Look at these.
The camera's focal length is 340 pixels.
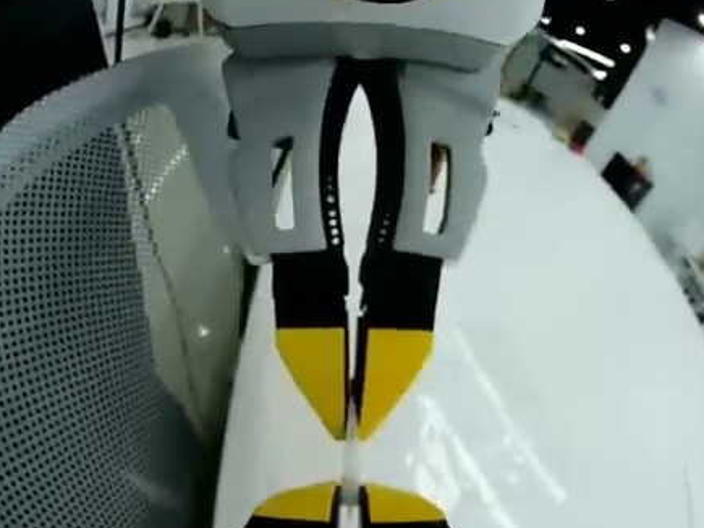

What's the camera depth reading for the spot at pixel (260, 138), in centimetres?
9.1
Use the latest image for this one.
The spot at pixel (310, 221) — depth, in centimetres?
9.8
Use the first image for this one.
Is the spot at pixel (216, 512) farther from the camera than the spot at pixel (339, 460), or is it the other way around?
spot at pixel (339, 460)
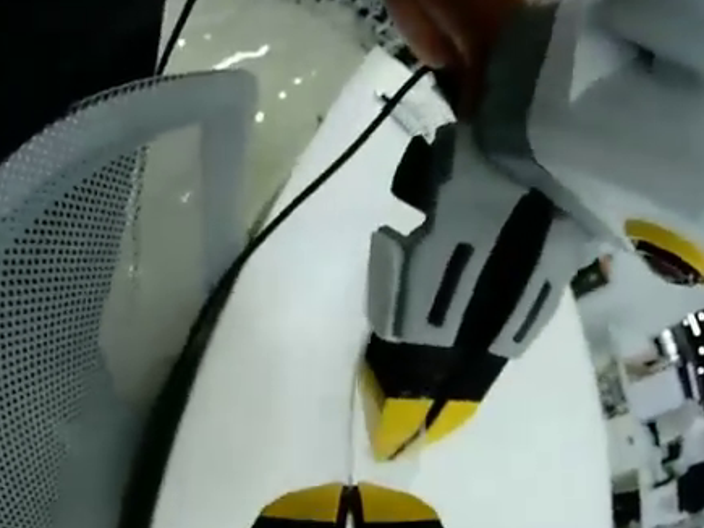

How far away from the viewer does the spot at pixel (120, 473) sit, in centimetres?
14.9
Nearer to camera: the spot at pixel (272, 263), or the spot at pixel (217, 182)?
spot at pixel (217, 182)
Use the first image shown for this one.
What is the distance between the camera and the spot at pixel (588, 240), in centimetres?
55.6
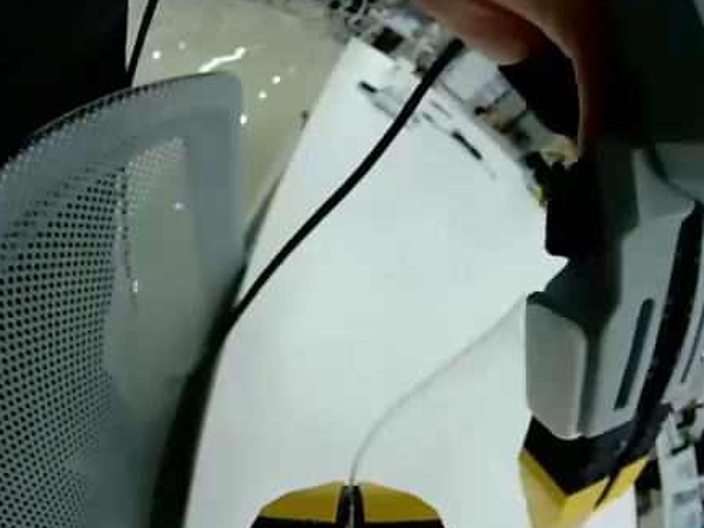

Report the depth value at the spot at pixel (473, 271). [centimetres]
54.3
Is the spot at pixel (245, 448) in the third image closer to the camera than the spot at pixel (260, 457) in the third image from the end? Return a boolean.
false
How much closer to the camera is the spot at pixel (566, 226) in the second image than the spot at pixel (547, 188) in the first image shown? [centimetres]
55.6
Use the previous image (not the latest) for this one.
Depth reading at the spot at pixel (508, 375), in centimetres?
51.1
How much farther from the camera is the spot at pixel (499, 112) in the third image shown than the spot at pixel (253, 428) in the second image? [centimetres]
339.0
